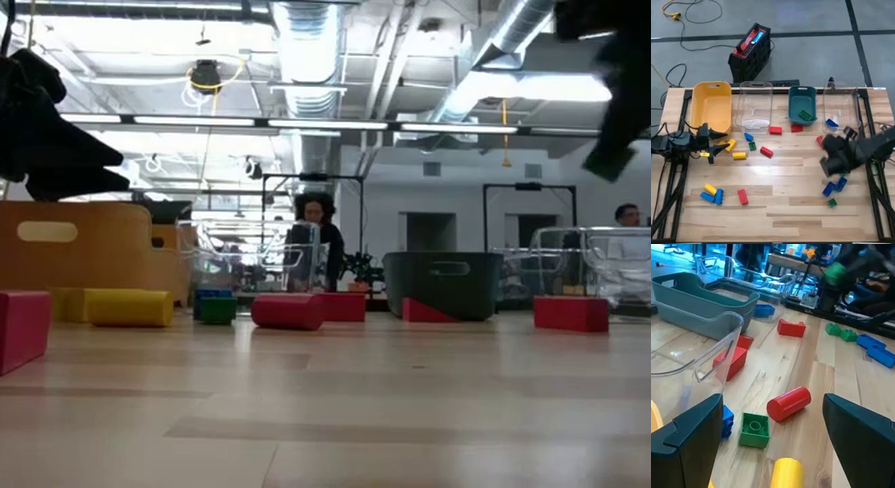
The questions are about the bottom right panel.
How far are the gripper fingertips from the red cylinder at (789, 402)?
(a) 178 mm
(b) 386 mm
a
Along the tool's up/down axis, how far is the green brick at (754, 430) from the gripper's pointing line?
(a) 90 mm up
(b) 90 mm down
b
What is the depth value of the green brick at (754, 430)?
(a) 241 mm
(b) 389 mm
a
